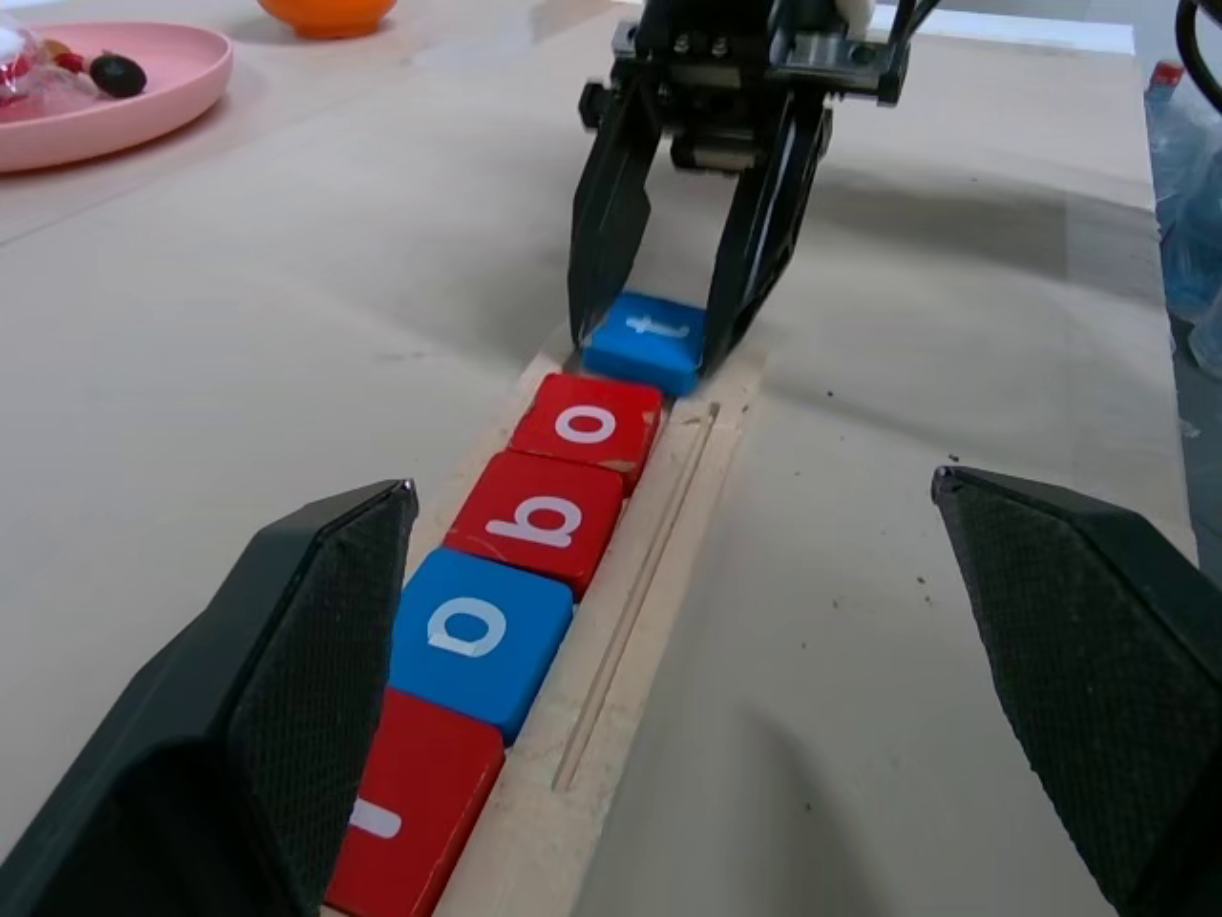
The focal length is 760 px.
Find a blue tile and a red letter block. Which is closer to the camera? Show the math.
Blue tile: pixel (482, 625), depth ~ 13.8 cm
Red letter block: pixel (537, 514), depth ~ 15.9 cm
Depths: 13.8 < 15.9
Closer to the camera: blue tile
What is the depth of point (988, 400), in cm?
20.5
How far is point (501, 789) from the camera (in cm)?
12.1
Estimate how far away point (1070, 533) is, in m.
0.073
